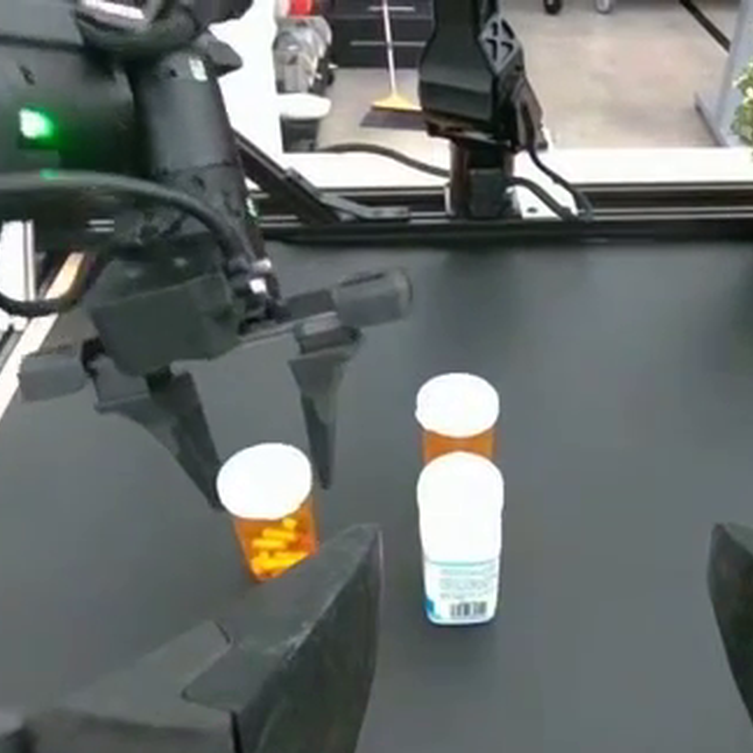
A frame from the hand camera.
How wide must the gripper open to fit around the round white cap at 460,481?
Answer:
The round white cap at 460,481: about 3.9 cm.
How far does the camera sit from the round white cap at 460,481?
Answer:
Around 34.9 cm.
